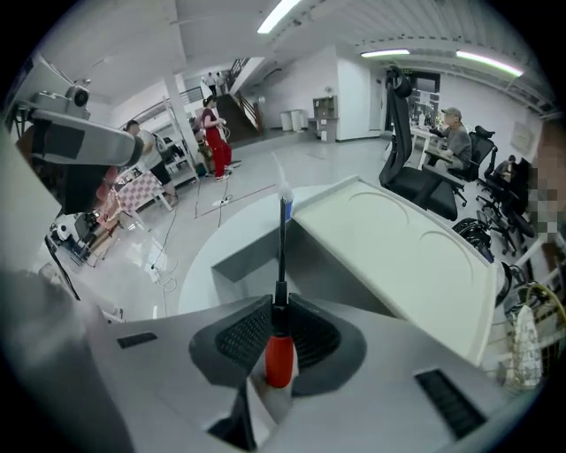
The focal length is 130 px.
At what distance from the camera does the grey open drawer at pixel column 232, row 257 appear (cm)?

15.0

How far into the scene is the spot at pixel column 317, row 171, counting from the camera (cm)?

188.4

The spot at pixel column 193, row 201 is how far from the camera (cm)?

180.2

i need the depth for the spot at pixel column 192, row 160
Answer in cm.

234.4

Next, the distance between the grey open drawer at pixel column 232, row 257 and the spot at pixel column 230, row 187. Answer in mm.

2010

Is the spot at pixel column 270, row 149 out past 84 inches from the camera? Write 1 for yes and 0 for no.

1

